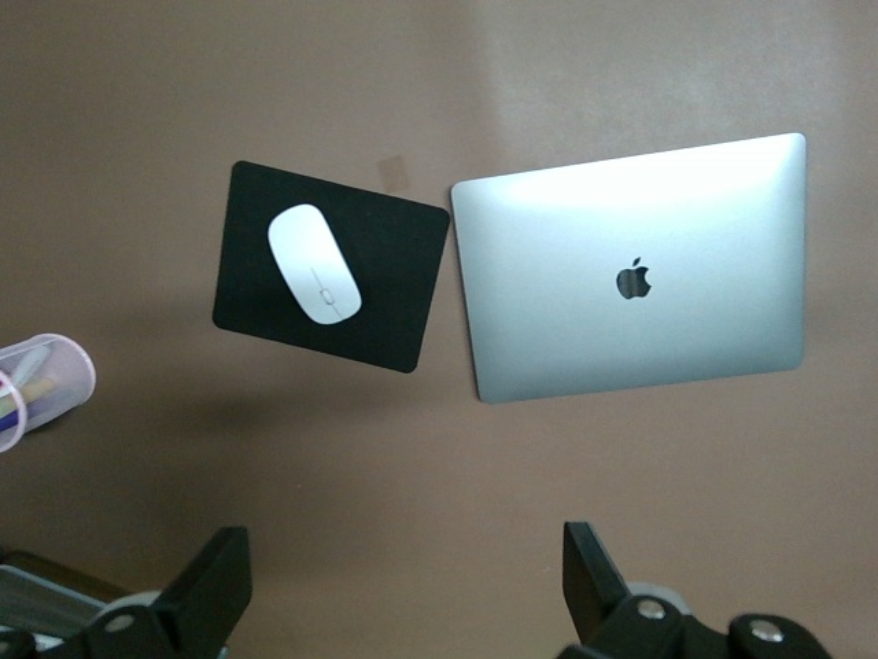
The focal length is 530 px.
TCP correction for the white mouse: 111 mm to the left, then 102 mm up
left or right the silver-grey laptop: Right
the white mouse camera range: 477 mm
